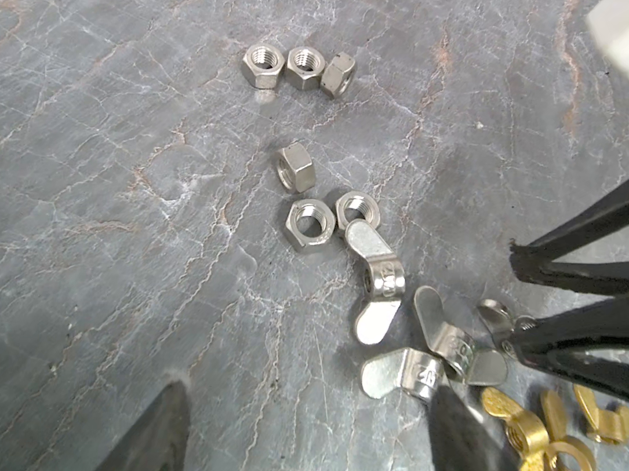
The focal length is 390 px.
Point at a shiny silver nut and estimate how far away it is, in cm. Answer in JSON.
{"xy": [264, 61], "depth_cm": 24.1}
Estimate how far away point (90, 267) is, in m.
0.173
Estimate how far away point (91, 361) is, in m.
0.158
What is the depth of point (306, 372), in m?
0.171
